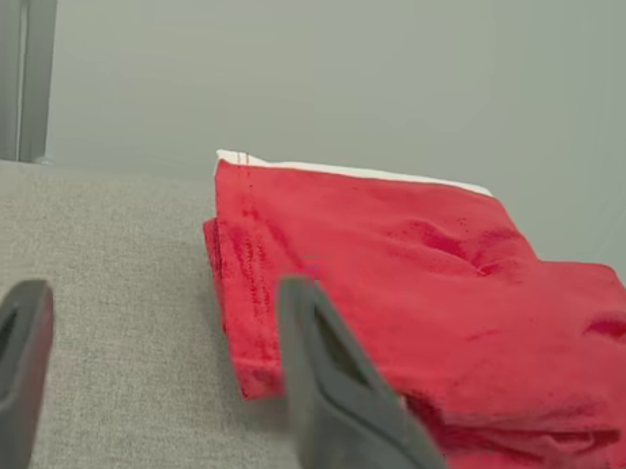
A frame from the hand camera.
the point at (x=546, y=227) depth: 84 cm.
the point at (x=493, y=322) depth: 30 cm.
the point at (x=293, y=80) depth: 69 cm.
